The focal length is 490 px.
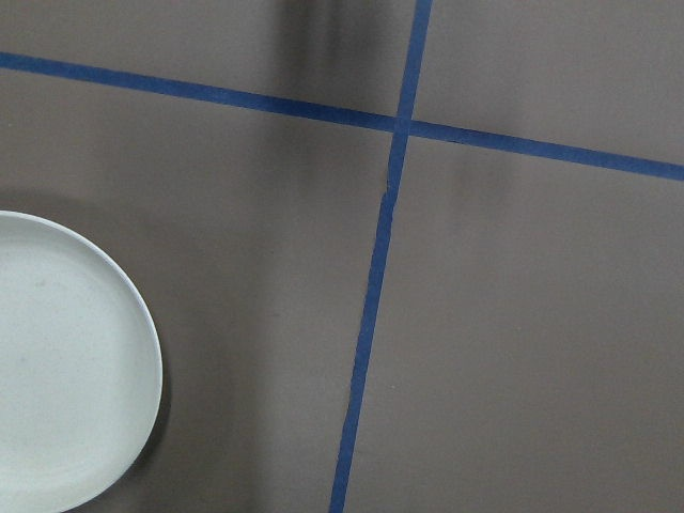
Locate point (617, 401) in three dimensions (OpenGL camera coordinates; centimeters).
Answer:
(19.5, -10.4, -35.0)

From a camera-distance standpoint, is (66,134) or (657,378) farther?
(657,378)

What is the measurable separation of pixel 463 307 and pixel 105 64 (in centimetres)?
28.7

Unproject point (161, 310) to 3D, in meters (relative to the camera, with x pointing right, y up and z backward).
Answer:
(-0.125, -0.038, -0.341)

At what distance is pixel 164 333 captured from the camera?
0.34 metres

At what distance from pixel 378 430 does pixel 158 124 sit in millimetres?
257

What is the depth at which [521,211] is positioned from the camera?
0.34 meters

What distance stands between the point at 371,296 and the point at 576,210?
151 millimetres

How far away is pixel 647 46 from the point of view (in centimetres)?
32.6

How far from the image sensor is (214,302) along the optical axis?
0.34m

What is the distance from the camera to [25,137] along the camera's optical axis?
0.33 m

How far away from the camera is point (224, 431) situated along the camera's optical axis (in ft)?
1.14

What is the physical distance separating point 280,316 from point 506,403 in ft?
0.56

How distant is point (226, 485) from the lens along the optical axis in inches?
13.86

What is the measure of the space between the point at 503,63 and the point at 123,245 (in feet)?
0.92

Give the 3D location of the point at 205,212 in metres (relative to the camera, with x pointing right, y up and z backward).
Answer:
(-0.093, 0.029, -0.332)

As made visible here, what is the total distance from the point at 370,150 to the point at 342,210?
44 mm

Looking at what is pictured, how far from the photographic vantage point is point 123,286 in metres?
0.32

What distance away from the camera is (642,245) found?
34.0 centimetres

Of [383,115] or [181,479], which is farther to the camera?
[181,479]
